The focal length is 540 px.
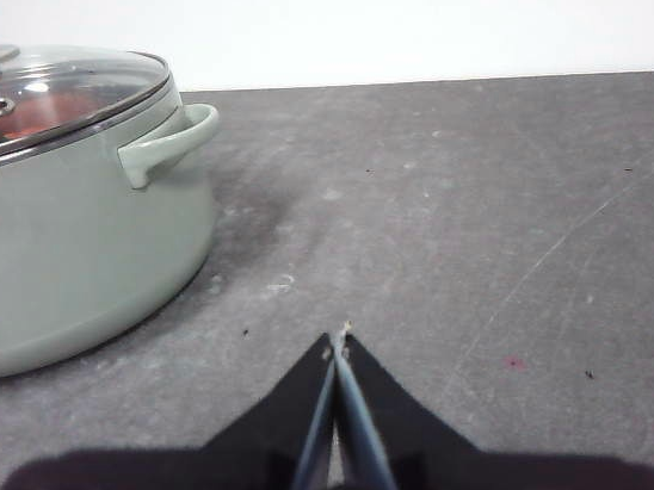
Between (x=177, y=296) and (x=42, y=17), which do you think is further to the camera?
(x=42, y=17)

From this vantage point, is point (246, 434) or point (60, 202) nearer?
point (246, 434)

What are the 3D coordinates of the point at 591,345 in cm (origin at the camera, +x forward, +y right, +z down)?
(29.1, 14.3, 5.4)

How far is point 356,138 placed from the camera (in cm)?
59.3

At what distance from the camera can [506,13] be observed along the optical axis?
26.72 inches

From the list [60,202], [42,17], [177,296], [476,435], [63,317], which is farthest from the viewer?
[42,17]

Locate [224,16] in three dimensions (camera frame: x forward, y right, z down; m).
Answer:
(0.779, -0.147, -0.330)

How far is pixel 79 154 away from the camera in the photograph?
0.914 feet

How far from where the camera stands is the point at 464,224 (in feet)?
1.351

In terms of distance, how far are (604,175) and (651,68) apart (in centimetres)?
32.2

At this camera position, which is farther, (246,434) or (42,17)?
(42,17)

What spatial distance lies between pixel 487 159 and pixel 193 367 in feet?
1.096

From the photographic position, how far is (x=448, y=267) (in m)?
0.367

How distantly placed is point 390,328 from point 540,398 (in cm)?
9.2

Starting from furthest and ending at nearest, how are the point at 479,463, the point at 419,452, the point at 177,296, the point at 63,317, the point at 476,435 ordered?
the point at 177,296 → the point at 63,317 → the point at 476,435 → the point at 419,452 → the point at 479,463

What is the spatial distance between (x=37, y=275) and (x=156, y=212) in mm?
72

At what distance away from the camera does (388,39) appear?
73.8cm

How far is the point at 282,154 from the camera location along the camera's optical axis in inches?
22.94

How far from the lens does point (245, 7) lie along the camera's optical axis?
76.5cm

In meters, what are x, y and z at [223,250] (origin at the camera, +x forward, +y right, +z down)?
(0.425, -0.081, 0.005)

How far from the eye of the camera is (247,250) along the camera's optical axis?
420 millimetres

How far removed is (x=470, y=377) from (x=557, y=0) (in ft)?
1.842

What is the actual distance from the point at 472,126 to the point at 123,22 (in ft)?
1.853
